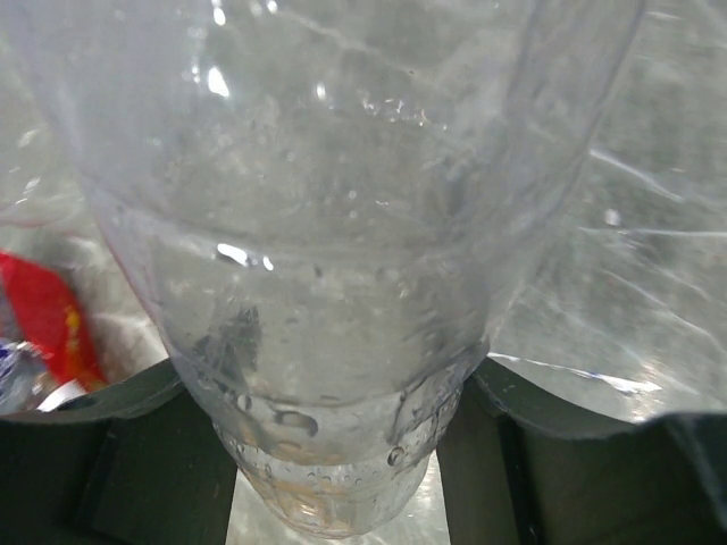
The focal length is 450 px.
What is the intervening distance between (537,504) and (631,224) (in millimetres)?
213

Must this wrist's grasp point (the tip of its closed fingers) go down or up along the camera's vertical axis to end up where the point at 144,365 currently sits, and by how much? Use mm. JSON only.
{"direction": "down", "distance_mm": 51}

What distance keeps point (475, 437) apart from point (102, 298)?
35.1 cm

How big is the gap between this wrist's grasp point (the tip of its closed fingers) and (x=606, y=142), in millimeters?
185

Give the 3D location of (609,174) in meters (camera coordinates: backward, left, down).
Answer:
(-0.235, -0.132, -0.054)

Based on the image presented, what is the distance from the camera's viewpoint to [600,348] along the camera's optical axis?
235 mm

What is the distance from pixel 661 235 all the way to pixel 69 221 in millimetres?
424

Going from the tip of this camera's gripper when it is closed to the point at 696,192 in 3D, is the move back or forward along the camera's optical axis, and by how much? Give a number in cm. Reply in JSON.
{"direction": "forward", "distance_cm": 7.3}

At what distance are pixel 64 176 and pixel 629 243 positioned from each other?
423 millimetres

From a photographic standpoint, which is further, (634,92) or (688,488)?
(634,92)

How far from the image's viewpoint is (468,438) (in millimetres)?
98

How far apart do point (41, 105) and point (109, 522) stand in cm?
43.4

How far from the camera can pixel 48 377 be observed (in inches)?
11.57

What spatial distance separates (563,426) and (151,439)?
0.222ft

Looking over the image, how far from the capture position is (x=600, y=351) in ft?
0.772

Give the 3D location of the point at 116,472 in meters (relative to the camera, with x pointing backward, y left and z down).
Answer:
(-0.066, 0.037, 0.030)

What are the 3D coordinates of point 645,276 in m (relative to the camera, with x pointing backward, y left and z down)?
(-0.229, -0.147, 0.001)

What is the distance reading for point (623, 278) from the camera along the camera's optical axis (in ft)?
0.763

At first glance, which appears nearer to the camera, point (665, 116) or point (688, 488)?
point (688, 488)

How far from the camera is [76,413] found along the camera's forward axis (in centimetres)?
7.0

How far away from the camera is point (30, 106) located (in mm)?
388

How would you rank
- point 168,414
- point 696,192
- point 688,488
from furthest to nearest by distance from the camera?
point 696,192 > point 168,414 > point 688,488

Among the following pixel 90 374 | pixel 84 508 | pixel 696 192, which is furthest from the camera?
pixel 90 374

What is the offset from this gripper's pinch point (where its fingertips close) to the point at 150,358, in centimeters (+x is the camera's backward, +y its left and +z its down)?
(-18.8, 15.5, 4.6)

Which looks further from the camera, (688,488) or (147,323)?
(147,323)

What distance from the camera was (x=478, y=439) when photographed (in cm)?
9.0

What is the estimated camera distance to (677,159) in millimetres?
225
